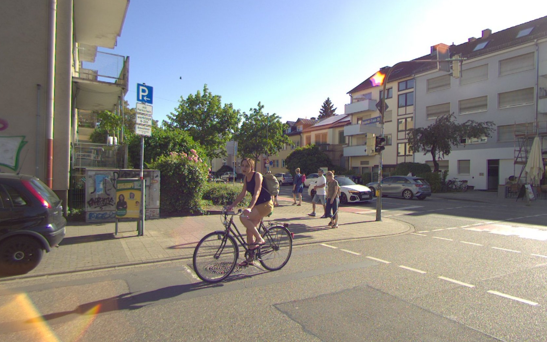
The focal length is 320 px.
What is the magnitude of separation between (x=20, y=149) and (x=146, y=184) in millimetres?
3150

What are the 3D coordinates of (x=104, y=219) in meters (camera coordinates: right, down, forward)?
(-4.73, 1.30, 8.92)

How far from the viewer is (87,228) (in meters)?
7.82

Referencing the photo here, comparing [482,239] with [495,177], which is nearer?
[482,239]

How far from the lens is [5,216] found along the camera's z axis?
4600 mm

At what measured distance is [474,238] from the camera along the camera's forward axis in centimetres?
800

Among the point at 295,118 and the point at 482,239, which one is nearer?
the point at 482,239

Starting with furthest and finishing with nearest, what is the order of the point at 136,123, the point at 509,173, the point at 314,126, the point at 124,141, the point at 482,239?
the point at 314,126
the point at 509,173
the point at 124,141
the point at 482,239
the point at 136,123

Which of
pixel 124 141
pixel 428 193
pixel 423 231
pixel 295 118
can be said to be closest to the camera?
pixel 423 231

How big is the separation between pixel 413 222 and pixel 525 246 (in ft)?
11.9

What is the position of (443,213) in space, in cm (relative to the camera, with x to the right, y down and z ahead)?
(659, 160, 1264)

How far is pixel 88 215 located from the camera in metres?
8.69

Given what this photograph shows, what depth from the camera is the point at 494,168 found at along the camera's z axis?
31.7 metres

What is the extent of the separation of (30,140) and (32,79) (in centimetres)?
151

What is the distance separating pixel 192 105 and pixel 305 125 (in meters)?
25.6

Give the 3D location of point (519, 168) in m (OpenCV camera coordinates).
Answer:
(20.65, -0.21, 27.54)

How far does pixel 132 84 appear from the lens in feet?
24.0

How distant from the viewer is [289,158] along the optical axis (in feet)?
141

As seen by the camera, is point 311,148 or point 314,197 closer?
point 314,197

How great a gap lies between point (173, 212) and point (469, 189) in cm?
2698

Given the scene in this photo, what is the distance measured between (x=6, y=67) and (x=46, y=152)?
2208 mm

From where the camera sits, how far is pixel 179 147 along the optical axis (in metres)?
11.6

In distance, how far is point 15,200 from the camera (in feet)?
15.8
